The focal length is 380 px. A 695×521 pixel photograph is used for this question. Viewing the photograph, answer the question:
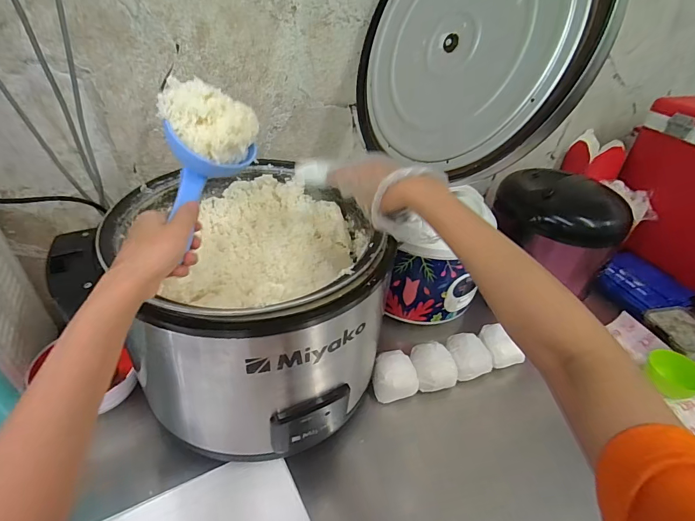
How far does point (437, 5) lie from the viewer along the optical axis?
51.1cm

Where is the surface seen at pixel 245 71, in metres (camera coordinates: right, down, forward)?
(-0.162, -0.300, 0.603)

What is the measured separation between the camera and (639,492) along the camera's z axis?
194 mm

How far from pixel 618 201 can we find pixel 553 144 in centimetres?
31.6

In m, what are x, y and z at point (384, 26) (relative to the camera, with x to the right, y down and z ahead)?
(0.057, -0.365, 0.592)

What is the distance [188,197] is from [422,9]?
0.42m

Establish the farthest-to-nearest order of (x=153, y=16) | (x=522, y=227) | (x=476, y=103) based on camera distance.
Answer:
1. (x=522, y=227)
2. (x=153, y=16)
3. (x=476, y=103)

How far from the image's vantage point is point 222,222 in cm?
61.1

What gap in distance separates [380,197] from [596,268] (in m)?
0.60

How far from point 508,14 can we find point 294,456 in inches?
25.07

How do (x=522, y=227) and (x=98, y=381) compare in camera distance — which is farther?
(x=522, y=227)

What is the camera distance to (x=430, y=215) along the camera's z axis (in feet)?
1.19

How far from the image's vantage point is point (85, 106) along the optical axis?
0.56m

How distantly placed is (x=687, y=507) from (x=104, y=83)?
730 millimetres

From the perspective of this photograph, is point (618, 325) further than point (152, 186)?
Yes

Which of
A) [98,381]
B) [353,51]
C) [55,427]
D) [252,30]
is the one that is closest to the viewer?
[55,427]

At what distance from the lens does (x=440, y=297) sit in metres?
0.71

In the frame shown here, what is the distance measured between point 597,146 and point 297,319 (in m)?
1.00

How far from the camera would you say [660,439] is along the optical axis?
21.4cm

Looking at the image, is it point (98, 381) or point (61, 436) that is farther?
point (98, 381)

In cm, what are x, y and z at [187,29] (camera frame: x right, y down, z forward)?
(-23.0, -33.1, 54.5)

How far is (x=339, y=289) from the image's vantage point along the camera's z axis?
408mm

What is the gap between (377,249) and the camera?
1.524 ft
